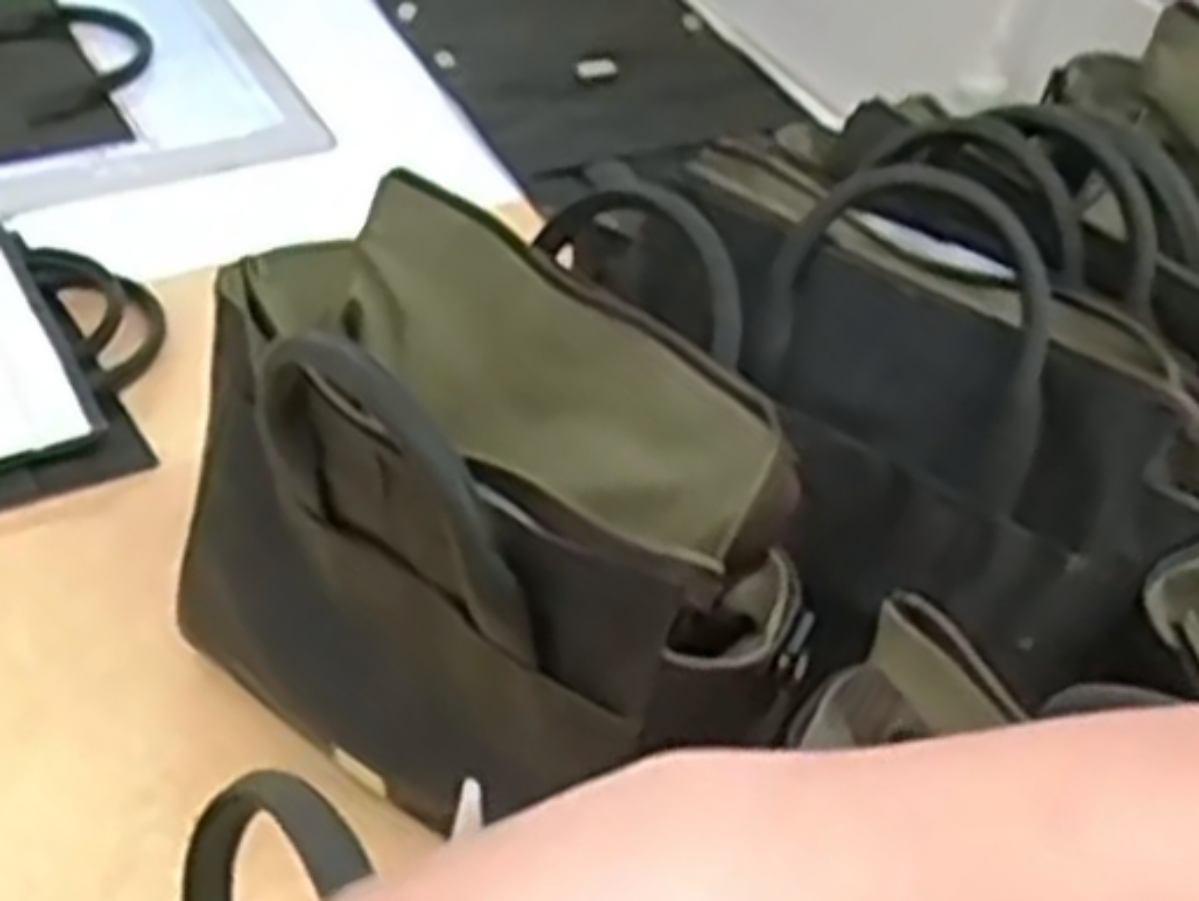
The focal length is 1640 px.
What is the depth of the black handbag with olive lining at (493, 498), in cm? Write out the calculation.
Endpoints: (430, 182), (434, 827)
Real size ≈ 25.4 cm
Size in pixels = √((434 - 430)² + (827 - 182)²) = 645 px
Distance = focal length · real size / size in pixels = 1640 · 25.4 / 645 = 64.6 cm
